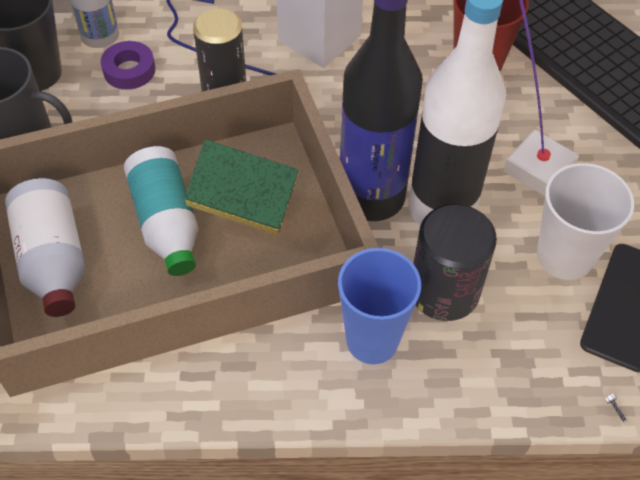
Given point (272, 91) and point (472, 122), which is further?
point (272, 91)

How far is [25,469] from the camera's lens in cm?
173.2

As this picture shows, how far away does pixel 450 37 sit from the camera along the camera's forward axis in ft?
3.88

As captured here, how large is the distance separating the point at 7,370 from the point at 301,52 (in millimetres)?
532

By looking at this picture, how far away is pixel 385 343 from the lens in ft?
2.89

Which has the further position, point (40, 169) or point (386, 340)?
point (40, 169)

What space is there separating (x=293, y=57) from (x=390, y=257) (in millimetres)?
392

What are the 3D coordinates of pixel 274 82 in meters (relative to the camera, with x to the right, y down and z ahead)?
(-0.051, -0.175, 1.036)

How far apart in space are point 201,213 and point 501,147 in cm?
35.6

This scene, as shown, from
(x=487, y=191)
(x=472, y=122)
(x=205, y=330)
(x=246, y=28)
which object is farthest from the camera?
(x=246, y=28)

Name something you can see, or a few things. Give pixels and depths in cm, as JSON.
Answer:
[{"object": "cup", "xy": [585, 209], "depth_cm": 98.0}, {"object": "mug", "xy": [26, 101], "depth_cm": 99.2}]

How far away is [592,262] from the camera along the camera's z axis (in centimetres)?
95.5

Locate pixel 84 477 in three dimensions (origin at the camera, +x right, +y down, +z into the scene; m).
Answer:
(-0.436, 0.440, 1.725)

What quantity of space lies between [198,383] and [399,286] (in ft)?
0.72

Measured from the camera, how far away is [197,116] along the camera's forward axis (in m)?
1.04

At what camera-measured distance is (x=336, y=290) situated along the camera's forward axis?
944mm

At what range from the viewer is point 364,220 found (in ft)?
3.06

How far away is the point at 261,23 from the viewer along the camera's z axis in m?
1.19
